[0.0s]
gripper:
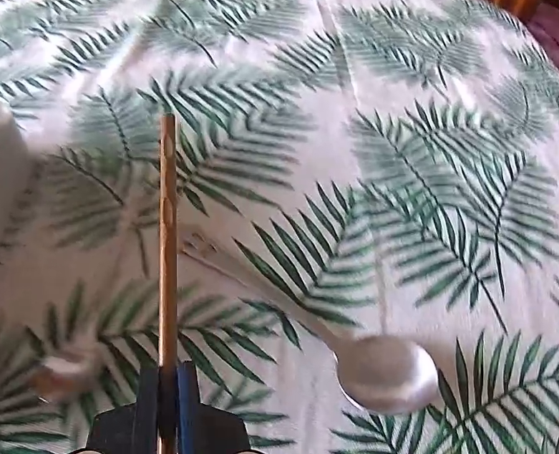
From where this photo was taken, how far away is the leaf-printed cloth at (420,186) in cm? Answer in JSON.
{"answer_cm": 28.8}
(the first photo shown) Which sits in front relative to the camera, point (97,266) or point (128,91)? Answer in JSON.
{"answer": "point (97,266)"}
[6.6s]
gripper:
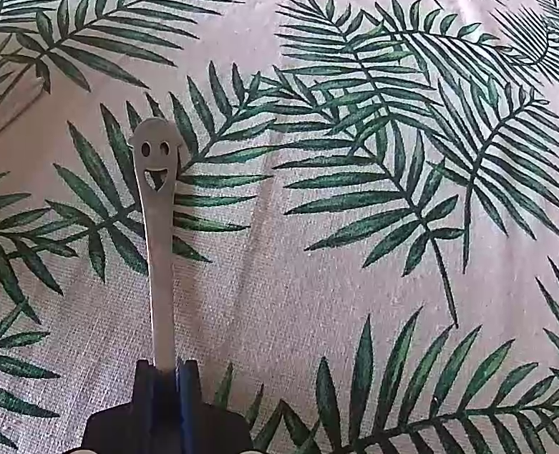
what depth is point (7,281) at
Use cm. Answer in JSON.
{"answer_cm": 12.6}
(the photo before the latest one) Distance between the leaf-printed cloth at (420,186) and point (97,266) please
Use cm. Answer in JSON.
{"answer_cm": 21.1}
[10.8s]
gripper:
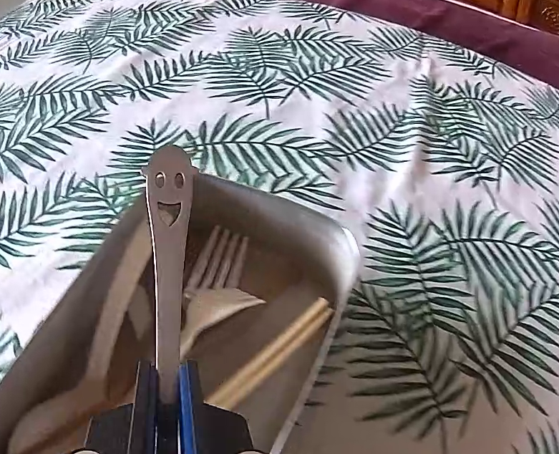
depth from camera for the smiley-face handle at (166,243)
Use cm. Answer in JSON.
{"answer_cm": 14.0}
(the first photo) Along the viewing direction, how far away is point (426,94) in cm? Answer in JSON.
{"answer_cm": 36.1}
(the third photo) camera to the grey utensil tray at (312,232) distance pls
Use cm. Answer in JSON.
{"answer_cm": 24.0}
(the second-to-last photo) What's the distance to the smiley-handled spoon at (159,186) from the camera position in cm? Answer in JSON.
{"answer_cm": 15.0}
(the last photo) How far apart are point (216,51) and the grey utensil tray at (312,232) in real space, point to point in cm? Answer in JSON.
{"answer_cm": 29.3}
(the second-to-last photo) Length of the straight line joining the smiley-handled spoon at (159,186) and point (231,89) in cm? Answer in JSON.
{"answer_cm": 5.9}
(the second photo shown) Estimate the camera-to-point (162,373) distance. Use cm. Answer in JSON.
{"answer_cm": 12.1}
